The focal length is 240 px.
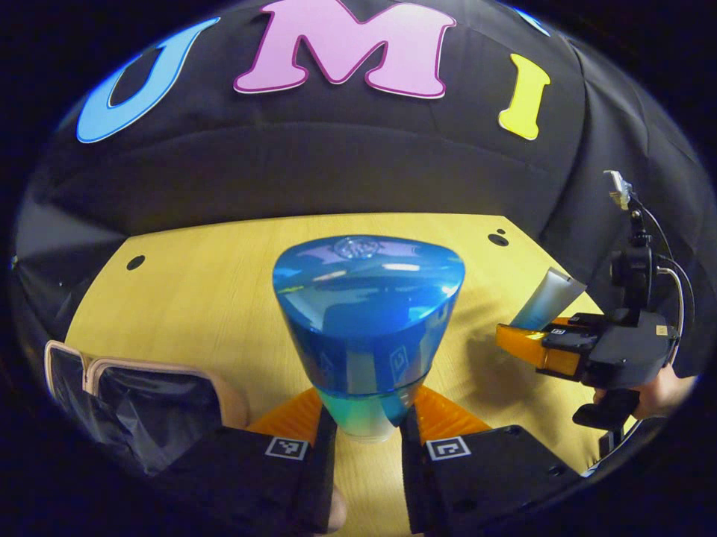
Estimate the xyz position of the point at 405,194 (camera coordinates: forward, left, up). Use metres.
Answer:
(0.517, -0.107, 0.194)

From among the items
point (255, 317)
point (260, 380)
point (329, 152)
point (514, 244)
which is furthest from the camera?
point (514, 244)

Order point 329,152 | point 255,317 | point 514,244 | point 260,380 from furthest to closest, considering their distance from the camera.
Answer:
point 514,244 → point 329,152 → point 255,317 → point 260,380

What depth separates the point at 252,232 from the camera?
1.584 feet

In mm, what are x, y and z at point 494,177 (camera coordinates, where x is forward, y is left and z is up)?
(491, -340, 263)

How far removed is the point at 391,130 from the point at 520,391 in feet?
1.718

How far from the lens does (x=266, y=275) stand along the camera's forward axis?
0.382 meters

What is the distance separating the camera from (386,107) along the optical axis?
0.335m

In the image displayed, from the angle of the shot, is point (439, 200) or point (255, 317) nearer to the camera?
point (255, 317)

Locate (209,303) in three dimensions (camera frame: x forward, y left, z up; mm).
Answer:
(324, 238, -61)

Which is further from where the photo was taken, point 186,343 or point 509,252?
point 509,252

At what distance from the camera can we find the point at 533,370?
9.35 inches

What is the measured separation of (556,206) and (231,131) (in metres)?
0.922

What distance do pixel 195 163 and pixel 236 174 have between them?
0.097m

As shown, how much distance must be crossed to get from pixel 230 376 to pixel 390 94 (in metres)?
0.548

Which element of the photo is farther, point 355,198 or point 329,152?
point 355,198

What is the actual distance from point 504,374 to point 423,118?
505 mm

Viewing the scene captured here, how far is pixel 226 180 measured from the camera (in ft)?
1.311

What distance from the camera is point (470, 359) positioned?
0.264 m

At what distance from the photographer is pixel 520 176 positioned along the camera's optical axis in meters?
0.488

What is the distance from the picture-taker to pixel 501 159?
17.66 inches

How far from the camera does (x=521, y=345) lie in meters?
0.197

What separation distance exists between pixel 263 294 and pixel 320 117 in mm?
353
